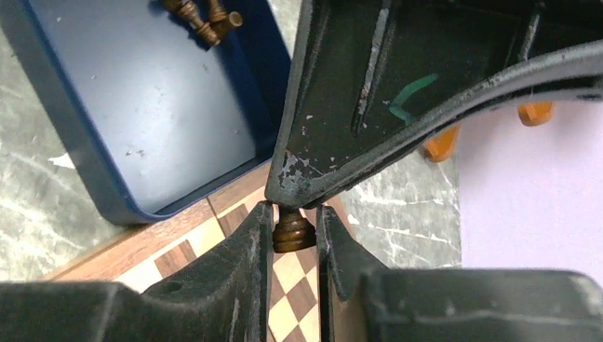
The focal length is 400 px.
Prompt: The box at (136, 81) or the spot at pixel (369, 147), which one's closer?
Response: the spot at pixel (369, 147)

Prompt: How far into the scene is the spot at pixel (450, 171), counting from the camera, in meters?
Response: 0.677 meters

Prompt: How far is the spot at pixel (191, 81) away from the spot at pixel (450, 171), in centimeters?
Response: 48.3 centimeters

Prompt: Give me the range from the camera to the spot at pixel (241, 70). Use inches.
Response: 15.4 inches

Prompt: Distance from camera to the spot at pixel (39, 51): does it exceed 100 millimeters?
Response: yes

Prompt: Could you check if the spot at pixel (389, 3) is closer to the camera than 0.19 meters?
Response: yes

